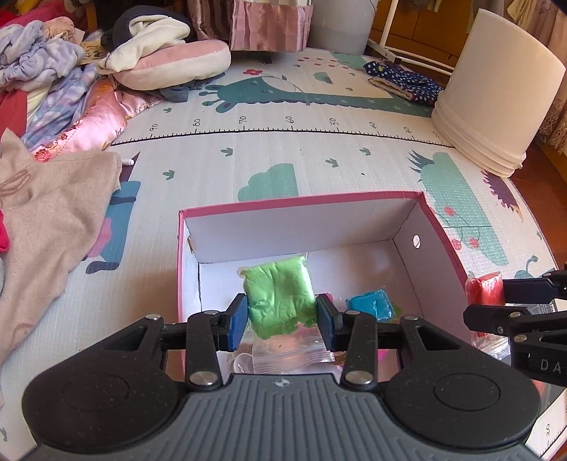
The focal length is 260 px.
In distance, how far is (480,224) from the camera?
0.42m

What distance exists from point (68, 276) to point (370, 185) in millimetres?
521

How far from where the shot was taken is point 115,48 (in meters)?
0.48

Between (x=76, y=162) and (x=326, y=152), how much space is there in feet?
1.58

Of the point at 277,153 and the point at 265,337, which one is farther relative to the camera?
the point at 277,153

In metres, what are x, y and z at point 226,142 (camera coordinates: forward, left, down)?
(0.483, 0.107, -0.181)

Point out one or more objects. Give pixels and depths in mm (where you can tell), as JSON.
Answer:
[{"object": "white bucket", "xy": [496, 103]}, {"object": "open pink box", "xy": [301, 204], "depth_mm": 272}, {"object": "beige garment", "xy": [43, 209]}]

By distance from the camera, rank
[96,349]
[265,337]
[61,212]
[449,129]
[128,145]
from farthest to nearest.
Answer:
[449,129] > [128,145] > [61,212] > [265,337] > [96,349]

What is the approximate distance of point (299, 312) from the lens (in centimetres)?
14.5

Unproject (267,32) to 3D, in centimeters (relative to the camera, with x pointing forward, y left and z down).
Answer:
(61.3, 4.3, -60.3)

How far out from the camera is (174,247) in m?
0.35

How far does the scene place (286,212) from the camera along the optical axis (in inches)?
10.88

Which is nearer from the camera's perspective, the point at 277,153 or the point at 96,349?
the point at 96,349

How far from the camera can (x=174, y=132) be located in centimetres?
50.0

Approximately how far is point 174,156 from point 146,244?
0.639 ft

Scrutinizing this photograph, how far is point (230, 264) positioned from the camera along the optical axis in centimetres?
33.6

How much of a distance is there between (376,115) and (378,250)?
1.389 ft

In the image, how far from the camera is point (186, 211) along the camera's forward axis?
24.7 centimetres
